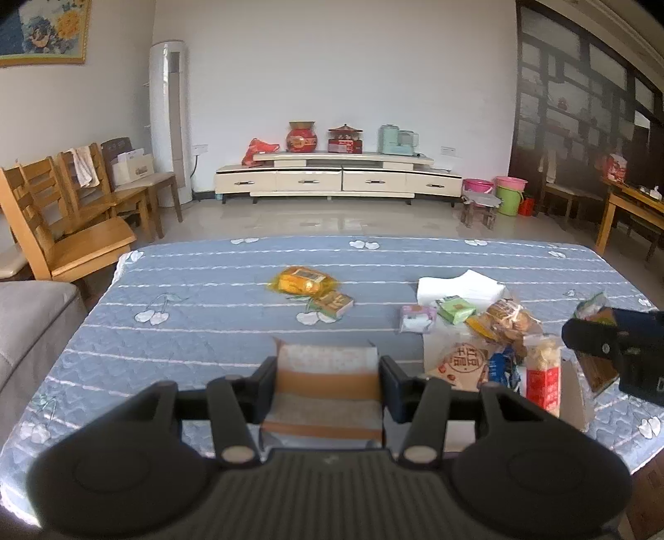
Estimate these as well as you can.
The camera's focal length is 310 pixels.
- distance camera to the table at column 208, row 291 (centimeters): 49.3
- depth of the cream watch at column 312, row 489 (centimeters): not in frame
- red-and-white snack bag (x, y): column 542, row 384
- sensor-to-spot at column 481, row 401 distance (centimeters): 8.0
